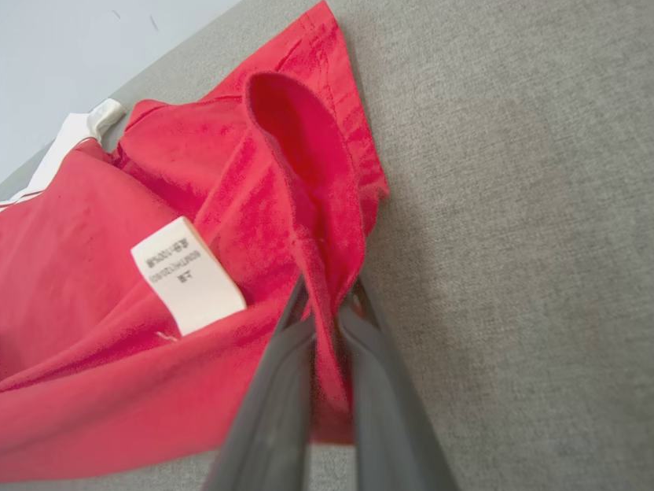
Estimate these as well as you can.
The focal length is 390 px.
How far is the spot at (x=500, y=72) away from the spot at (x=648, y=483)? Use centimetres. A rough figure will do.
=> About 13 centimetres
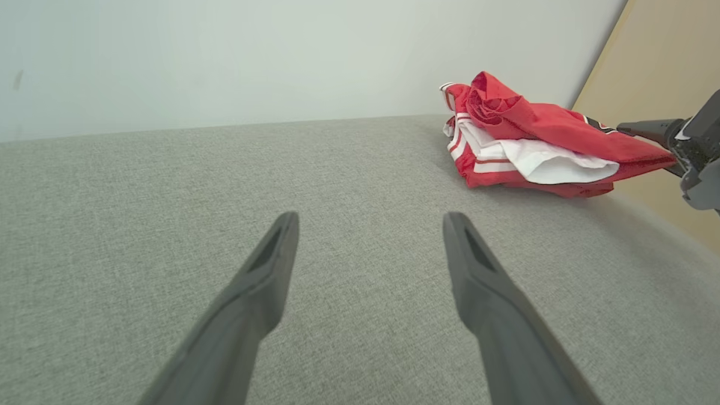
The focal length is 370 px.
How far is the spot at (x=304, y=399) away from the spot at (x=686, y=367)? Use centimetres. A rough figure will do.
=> About 27 centimetres
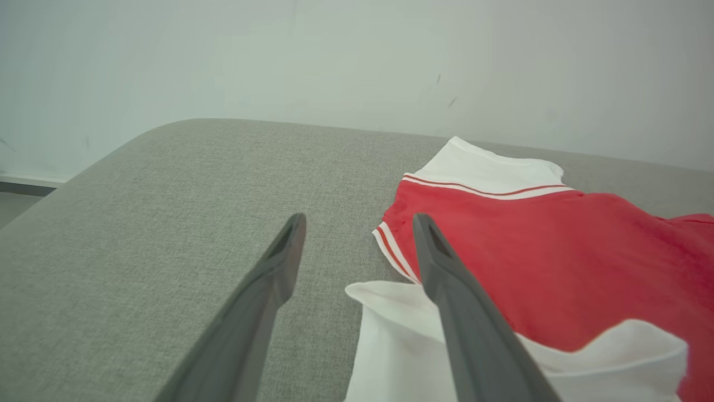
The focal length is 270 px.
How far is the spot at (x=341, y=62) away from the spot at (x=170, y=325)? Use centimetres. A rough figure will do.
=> About 40 centimetres
